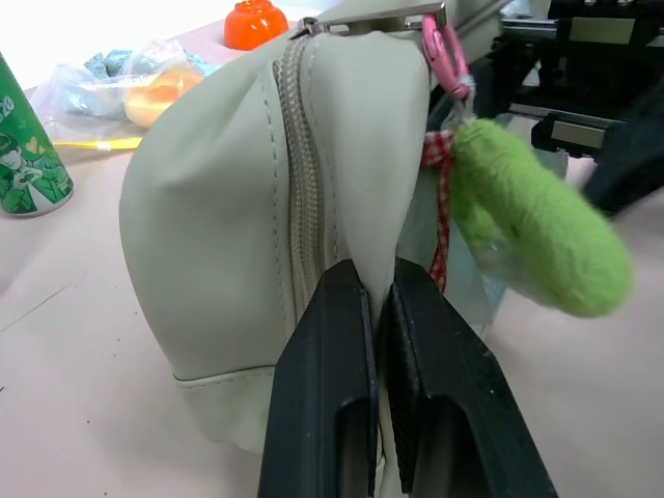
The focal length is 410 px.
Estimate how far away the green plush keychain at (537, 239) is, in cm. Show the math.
Real span ≈ 4.5 cm
Edges: (454, 159), (611, 310)
Span in pixels = √((611 − 454)² + (310 − 159)²) = 218 px
Depth = focal length × real span ÷ span in pixels = 410 × 4.5 ÷ 218 = 8.5 cm
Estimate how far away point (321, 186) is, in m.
0.09
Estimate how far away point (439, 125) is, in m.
0.10
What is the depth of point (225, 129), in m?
0.10
